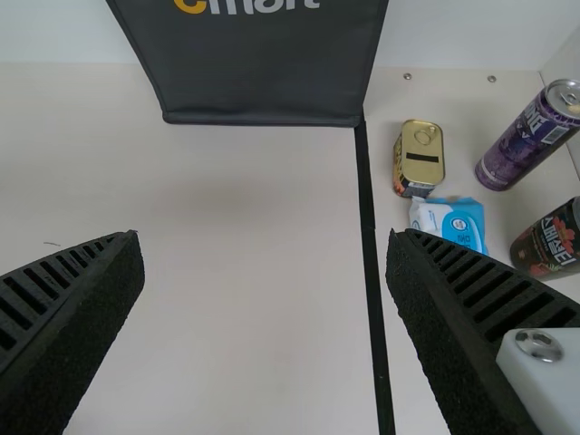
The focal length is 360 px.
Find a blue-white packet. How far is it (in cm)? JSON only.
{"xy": [456, 221], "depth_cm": 42.3}
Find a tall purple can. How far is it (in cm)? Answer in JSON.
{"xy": [548, 121], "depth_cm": 38.1}
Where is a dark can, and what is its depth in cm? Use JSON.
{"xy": [546, 251], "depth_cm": 39.5}
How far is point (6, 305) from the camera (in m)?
0.08
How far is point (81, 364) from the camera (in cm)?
7.8
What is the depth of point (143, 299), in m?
0.43
